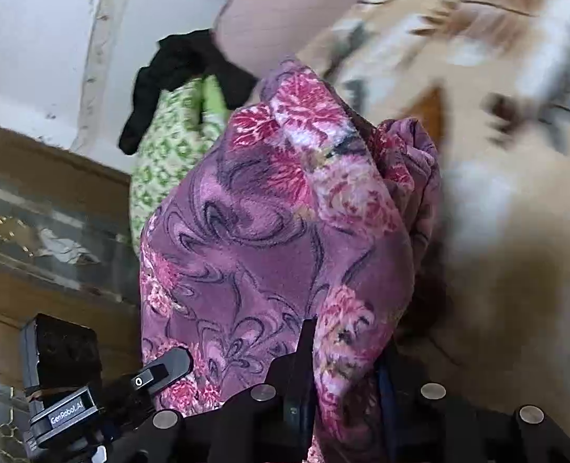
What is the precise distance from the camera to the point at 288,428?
0.070 m

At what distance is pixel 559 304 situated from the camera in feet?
0.363

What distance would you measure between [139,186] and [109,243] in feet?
2.185

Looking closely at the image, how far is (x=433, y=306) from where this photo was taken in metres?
0.176

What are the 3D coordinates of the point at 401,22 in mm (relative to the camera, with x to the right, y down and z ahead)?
(126, -252, 307)

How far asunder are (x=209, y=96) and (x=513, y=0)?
2.034 ft

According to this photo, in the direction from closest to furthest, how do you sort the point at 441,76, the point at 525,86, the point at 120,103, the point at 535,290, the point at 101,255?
1. the point at 535,290
2. the point at 525,86
3. the point at 441,76
4. the point at 120,103
5. the point at 101,255

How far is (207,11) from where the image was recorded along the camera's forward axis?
2.379ft

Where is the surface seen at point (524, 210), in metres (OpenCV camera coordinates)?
(0.129, -0.013, 0.141)

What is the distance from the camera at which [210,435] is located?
6.8cm

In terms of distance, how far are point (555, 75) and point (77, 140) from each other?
5.258 feet

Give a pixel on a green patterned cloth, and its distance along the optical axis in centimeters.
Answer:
(169, 149), 63.8 centimeters

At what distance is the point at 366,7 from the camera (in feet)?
1.253

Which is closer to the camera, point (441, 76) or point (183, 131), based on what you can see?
point (441, 76)

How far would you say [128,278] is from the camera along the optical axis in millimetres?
1265

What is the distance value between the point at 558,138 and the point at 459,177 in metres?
0.074

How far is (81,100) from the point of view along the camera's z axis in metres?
1.045

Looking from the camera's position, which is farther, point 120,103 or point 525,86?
point 120,103
